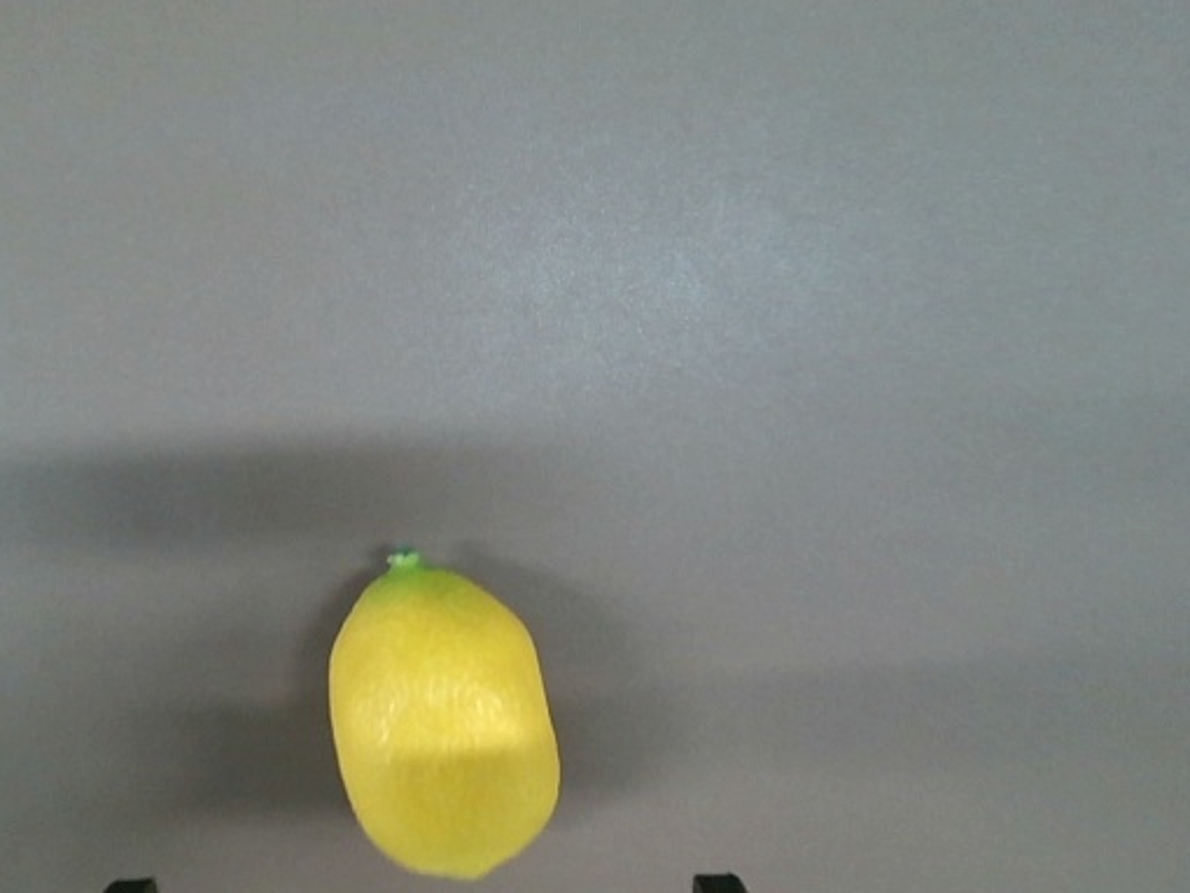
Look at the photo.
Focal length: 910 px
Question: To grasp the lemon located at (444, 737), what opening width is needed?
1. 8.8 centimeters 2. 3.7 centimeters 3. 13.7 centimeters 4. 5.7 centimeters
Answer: 4

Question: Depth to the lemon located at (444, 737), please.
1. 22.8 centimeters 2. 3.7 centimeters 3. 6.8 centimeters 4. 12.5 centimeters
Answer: 1

